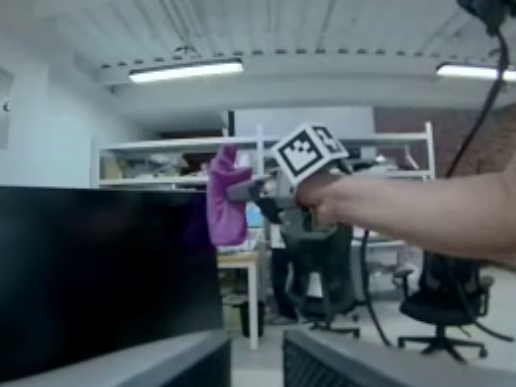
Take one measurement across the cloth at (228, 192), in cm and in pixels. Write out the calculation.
Real size ≈ 16.7 cm
Edges: (225, 245), (231, 146)
Size in the image = √((231 − 225)² + (245 − 146)²) = 99 px
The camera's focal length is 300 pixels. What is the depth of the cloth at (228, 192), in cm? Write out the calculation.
Depth = focal length × real size ÷ size in the image = 300 × 16.7 ÷ 99 = 50.6 cm
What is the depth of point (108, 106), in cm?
340.1
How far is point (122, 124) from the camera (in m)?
3.731
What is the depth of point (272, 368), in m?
1.710
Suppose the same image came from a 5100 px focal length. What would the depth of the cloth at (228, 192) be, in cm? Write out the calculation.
Depth = focal length × real size ÷ size in the image = 5100 × 16.7 ÷ 99 = 860.3 cm
